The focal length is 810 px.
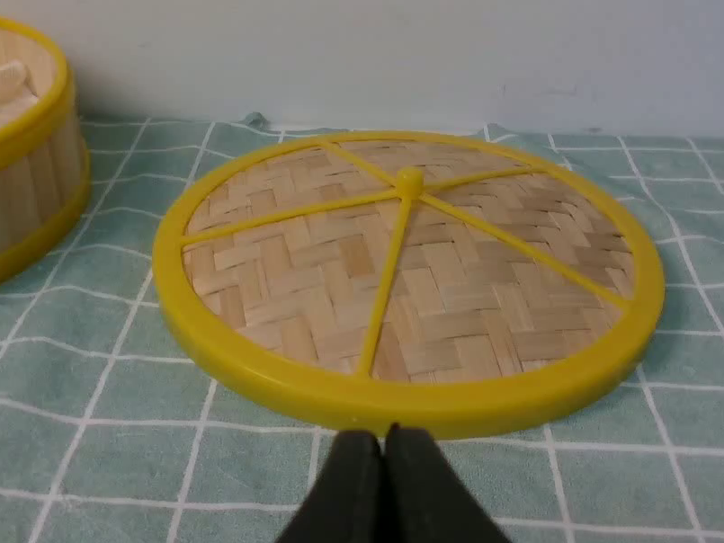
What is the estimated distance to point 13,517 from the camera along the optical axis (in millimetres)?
290

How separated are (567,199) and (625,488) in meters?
0.18

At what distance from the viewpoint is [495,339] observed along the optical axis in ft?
1.14

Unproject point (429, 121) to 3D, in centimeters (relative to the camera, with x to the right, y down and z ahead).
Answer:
(4.7, -10.5, 57.3)

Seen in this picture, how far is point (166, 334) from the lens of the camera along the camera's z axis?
1.244 feet

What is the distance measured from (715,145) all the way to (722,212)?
9.5 cm

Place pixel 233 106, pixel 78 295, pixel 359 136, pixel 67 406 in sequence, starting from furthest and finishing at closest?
pixel 233 106 > pixel 359 136 > pixel 78 295 > pixel 67 406

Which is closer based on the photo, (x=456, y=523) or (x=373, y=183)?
(x=456, y=523)

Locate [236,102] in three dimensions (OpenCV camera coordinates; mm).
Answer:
(-88, -118, 570)

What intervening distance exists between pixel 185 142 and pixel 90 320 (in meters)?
0.19

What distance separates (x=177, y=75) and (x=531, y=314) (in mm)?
322

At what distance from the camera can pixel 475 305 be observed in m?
0.36

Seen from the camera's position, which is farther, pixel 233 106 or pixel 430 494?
pixel 233 106

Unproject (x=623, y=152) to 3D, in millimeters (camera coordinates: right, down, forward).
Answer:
(175, -80, 548)

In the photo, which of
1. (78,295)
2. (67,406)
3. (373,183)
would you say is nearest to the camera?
(67,406)

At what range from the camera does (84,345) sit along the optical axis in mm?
368

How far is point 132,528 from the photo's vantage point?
0.29 metres

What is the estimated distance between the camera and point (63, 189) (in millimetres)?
437

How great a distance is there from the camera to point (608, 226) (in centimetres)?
42.8

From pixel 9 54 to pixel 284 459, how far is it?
35.1 centimetres

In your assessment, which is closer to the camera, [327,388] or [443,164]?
[327,388]

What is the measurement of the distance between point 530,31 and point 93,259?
0.31 meters

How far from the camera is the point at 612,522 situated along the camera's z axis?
29.8cm
